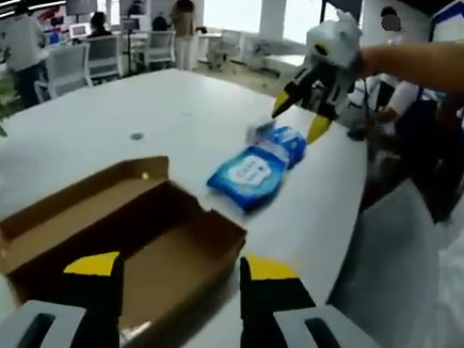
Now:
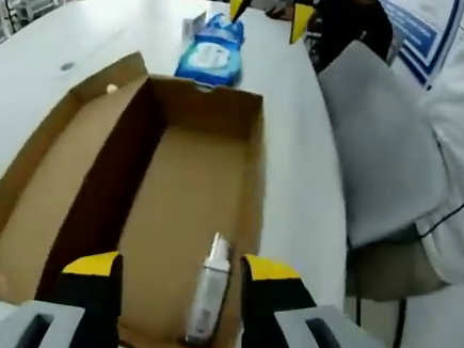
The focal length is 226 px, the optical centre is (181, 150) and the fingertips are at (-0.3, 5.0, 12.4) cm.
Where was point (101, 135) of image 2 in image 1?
[109, 209]
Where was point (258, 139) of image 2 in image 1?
[230, 266]
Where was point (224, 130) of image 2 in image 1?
[208, 246]
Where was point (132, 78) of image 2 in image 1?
[158, 175]
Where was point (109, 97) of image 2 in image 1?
[139, 182]
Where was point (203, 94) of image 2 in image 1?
[202, 211]
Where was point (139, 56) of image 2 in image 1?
[167, 160]
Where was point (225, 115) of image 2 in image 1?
[212, 234]
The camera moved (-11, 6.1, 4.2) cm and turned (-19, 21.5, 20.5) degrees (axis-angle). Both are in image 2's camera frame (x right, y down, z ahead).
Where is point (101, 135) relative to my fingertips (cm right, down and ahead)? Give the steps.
Match in image 1: (109, 209)
Lens distortion: small
Corrected for the turn = (109, 209) rotated by (19, -21.5, -20.5) degrees = (24, 178)
Disparity in x = 24 - 101 = -77 px
Pixels from centre = 24 - 181 = -157 px
Depth = (focal length · move right - pixels from centre · move ahead) / disparity = (226 · (-11) - (-157) · 4.2) / (-77) = (-2486 - (-659.4)) / (-77) = -1826.6 / (-77) = 23.7 cm
Right of the camera ≈ -8.9 cm
Down from the camera ≈ -1.7 cm
Offset = (right, down, depth) - fingertips = (-8.9, -1.7, 23.7) - (-0.3, 5.0, 12.4) = (-8.6, -6.7, 11.3) cm
If I closed now, would that point be between the fingertips? no
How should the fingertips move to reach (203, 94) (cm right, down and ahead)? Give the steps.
Match in image 1: (202, 211)
Lens distortion: small
Corrected for the turn = (202, 211) rotated by (19, -21.5, -20.5) degrees = (124, 140)
Disparity in x = 124 - 203 = -79 px
Pixels from centre = 124 - 181 = -57 px
Depth = (focal length · move right - pixels from centre · move ahead) / disparity = (226 · (-11) - (-57) · 4.2) / (-79) = (-2486 - (-239.4)) / (-79) = -2246.6 / (-79) = 28.4 cm
Right of the camera = (x - centre x) · depth / focal length = (203 - 181) · 28.4 / 226 = 2.8 cm
Down from the camera = (y - centre y) · depth / focal length = (94 - 150) · 28.4 / 226 = -7.0 cm
Offset = (right, down, depth) - fingertips = (2.8, -7.0, 28.4) - (-0.3, 5.0, 12.4) = (3.1, -12.0, 16.0) cm
If I closed now, would that point be between the fingertips? no
